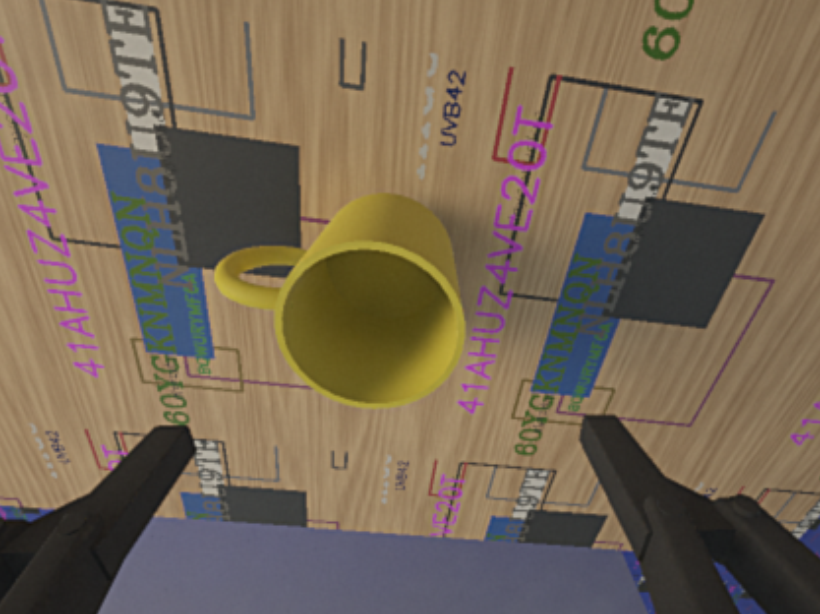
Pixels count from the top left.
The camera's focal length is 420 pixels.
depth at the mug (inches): 10.2
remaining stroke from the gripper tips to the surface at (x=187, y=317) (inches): 6.3
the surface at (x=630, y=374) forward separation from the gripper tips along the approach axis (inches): 6.2
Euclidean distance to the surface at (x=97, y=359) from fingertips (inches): 10.7
